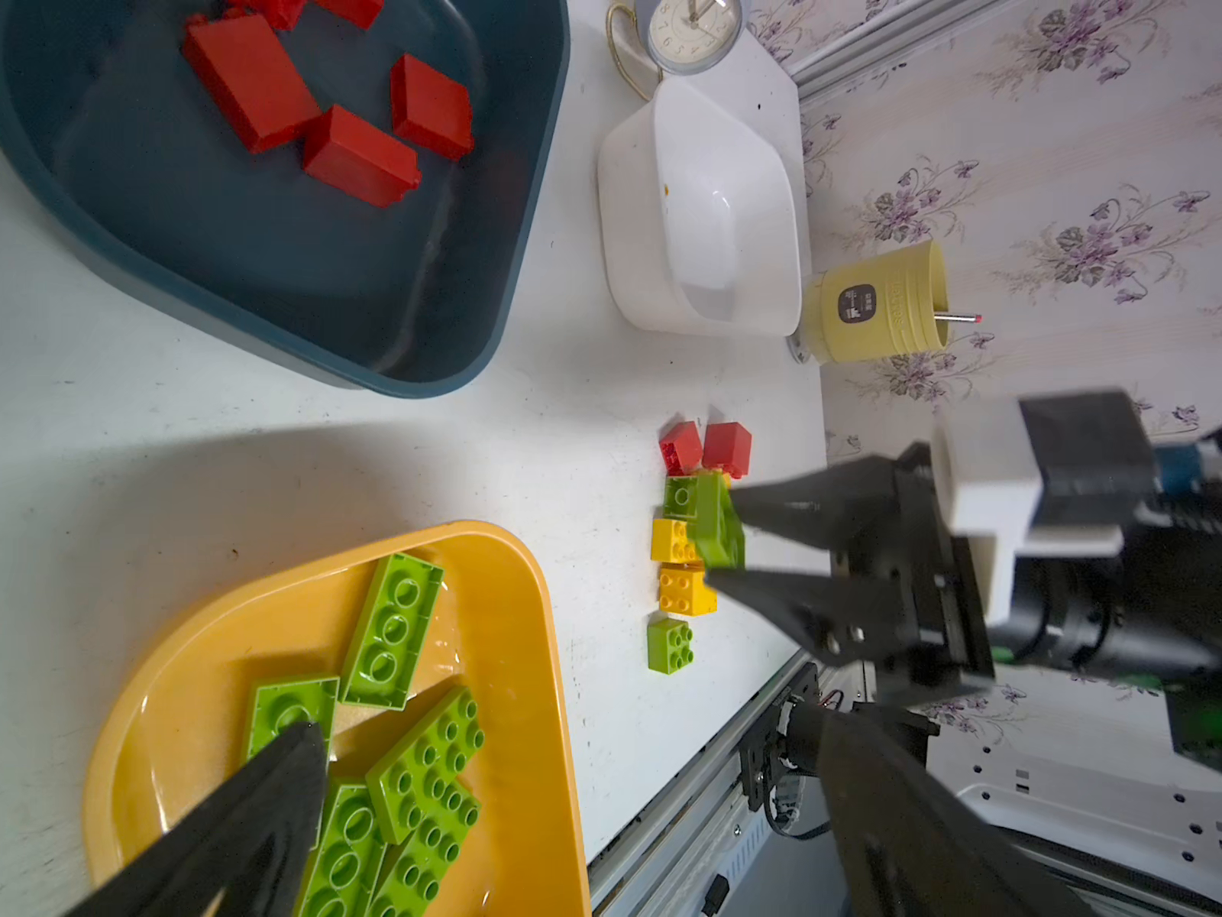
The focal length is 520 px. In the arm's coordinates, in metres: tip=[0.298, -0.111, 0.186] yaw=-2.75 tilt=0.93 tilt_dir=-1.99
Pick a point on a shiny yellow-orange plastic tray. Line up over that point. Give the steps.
Shiny yellow-orange plastic tray: at (276, 628)
Where the gripper would land: (279, 619)
Error right in the image ≈ 0.000 m
Error up in the image ≈ -0.003 m
Image right, in the arm's axes = (cos(yaw), sin(yaw)) = (cos(-2.75), sin(-2.75)) = (-0.924, -0.382)
Image up, in the arm's axes = (-sin(yaw), cos(yaw)) = (0.382, -0.924)
Move = error right * image right + error up * image up = 0.000 * (-0.924, -0.382) + (-0.003) * (0.382, -0.924) = (-0.001, 0.003) m
Target = tip + move = (0.298, -0.111) + (-0.001, 0.003) = (0.297, -0.108) m
Length of the move = sqrt((-0.001)^2 + 0.003^2) = 0.003 m
Lined up before the move (within 0.02 m)? 0.003 < 0.02, so yes
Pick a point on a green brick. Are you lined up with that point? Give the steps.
Green brick: at (398, 609)
Where the gripper would land: (279, 619)
Error right in the image ≈ 0.050 m
Error up in the image ≈ -0.001 m
Image right, in the arm's axes = (cos(yaw), sin(yaw)) = (cos(-2.75), sin(-2.75)) = (-0.924, -0.382)
Image up, in the arm's axes = (-sin(yaw), cos(yaw)) = (0.382, -0.924)
Move = error right * image right + error up * image up = 0.050 * (-0.924, -0.382) + (-0.001) * (0.382, -0.924) = (-0.047, -0.018) m
Target = tip + move = (0.298, -0.111) + (-0.047, -0.018) = (0.251, -0.129) m
Length of the move = sqrt((-0.047)^2 + (-0.018)^2) = 0.050 m
Lined up (within 0.02 m)? 0.050 >= 0.02, so no
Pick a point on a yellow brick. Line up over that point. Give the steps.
Yellow brick: at (688, 600)
Where the gripper would land: (279, 619)
Error right in the image ≈ 0.291 m
Error up in the image ≈ -0.022 m (measured in the arm's xy plane; from this camera angle, the point appears above the landing spot)
Image right, in the arm's axes = (cos(yaw), sin(yaw)) = (cos(-2.75), sin(-2.75)) = (-0.924, -0.382)
Image up, in the arm's axes = (-sin(yaw), cos(yaw)) = (0.382, -0.924)
Move = error right * image right + error up * image up = 0.291 * (-0.924, -0.382) + (-0.022) * (0.382, -0.924) = (-0.277, -0.091) m
Target = tip + move = (0.298, -0.111) + (-0.277, -0.091) = (0.021, -0.202) m
Length of the move = sqrt((-0.277)^2 + (-0.091)^2) = 0.292 m
Lined up before the move (within 0.02 m)? 0.292 >= 0.02, so no
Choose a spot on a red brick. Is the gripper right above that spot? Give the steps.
Red brick: at (234, 52)
Where the gripper would land: (279, 619)
Error right in the image ≈ -0.035 m
Error up in the image ≈ 0.209 m
Image right, in the arm's axes = (cos(yaw), sin(yaw)) = (cos(-2.75), sin(-2.75)) = (-0.924, -0.382)
Image up, in the arm's axes = (-sin(yaw), cos(yaw)) = (0.382, -0.924)
Move = error right * image right + error up * image up = -0.035 * (-0.924, -0.382) + 0.209 * (0.382, -0.924) = (0.112, -0.180) m
Target = tip + move = (0.298, -0.111) + (0.112, -0.180) = (0.410, -0.291) m
Length of the move = sqrt(0.112^2 + (-0.180)^2) = 0.212 m
Lined up (within 0.02 m)? 0.212 >= 0.02, so no
